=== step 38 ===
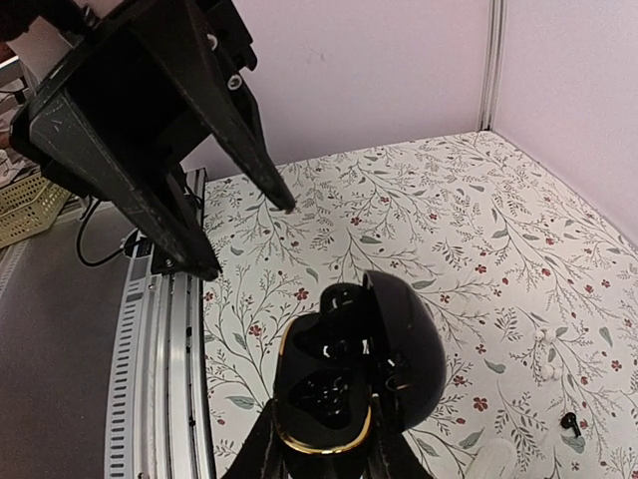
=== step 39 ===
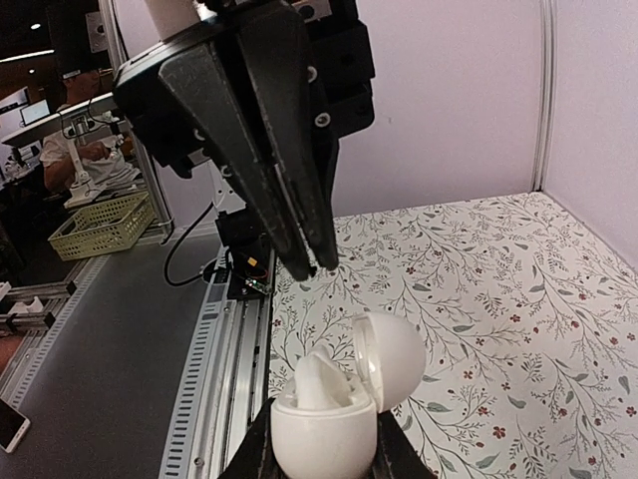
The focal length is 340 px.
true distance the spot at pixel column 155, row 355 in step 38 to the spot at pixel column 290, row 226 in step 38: 28 cm
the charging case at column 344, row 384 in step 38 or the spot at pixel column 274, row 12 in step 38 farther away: the spot at pixel column 274, row 12 in step 38
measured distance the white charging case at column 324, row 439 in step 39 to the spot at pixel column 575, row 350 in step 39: 51 cm
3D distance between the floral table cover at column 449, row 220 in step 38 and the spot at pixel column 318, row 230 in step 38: 21 cm
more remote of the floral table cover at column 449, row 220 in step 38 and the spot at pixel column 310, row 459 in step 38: the floral table cover at column 449, row 220 in step 38
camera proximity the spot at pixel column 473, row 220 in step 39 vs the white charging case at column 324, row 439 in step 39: the white charging case at column 324, row 439 in step 39
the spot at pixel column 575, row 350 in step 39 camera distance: 38 cm
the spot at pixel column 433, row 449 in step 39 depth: 32 cm
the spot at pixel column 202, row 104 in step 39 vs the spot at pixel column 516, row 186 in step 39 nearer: the spot at pixel column 202, row 104 in step 39
